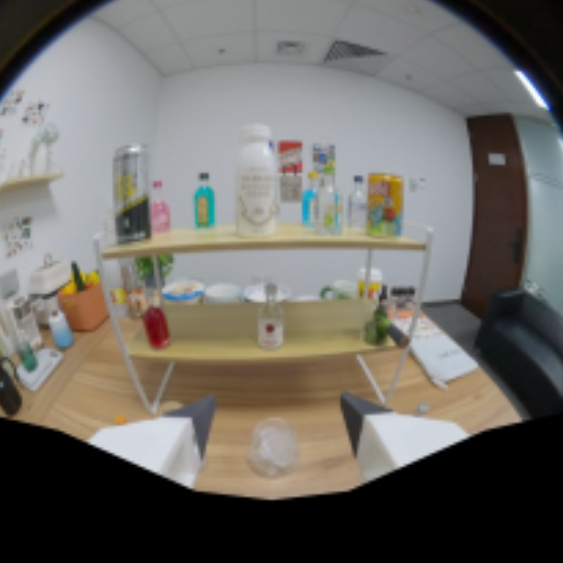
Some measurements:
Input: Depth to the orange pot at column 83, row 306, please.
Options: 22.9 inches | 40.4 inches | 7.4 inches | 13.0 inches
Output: 22.9 inches
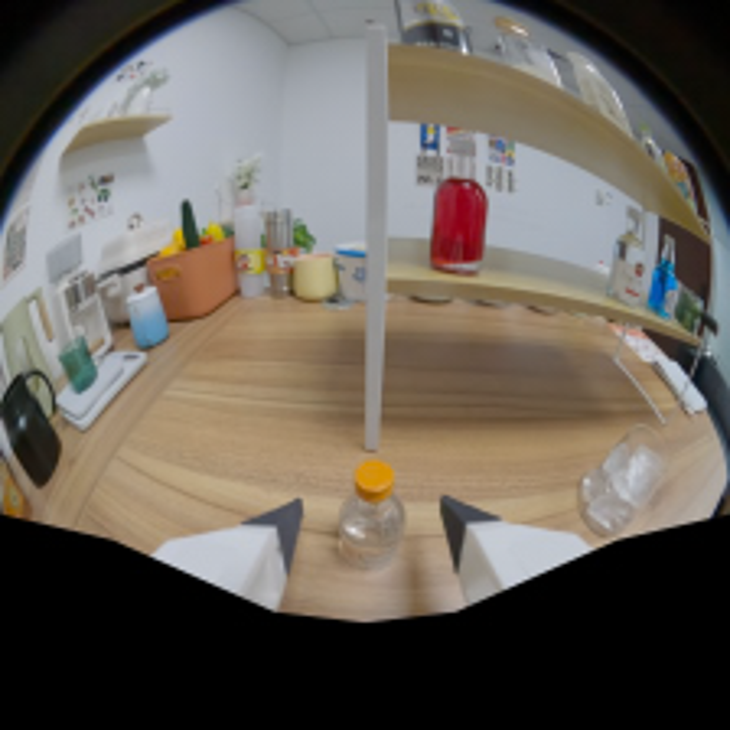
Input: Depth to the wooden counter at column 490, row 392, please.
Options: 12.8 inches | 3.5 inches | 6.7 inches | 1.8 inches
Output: 12.8 inches
